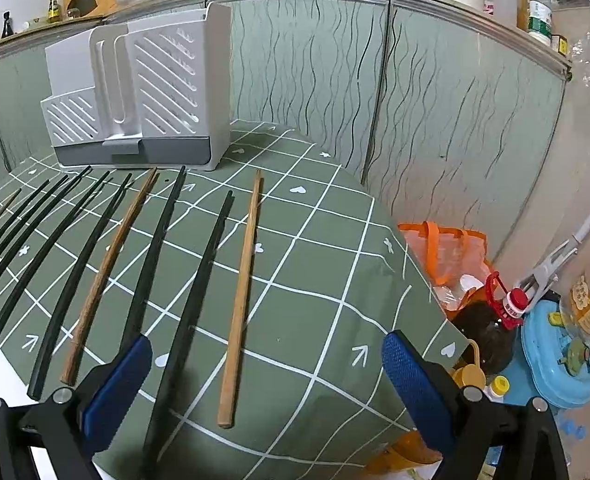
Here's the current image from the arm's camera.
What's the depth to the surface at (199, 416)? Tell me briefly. Around 111 mm.
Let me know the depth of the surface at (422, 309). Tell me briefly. Somewhere near 201 mm.
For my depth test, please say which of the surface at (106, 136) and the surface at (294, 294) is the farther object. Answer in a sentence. That would be the surface at (106, 136).
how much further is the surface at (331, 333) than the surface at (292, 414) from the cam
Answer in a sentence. Depth difference is 32 mm.
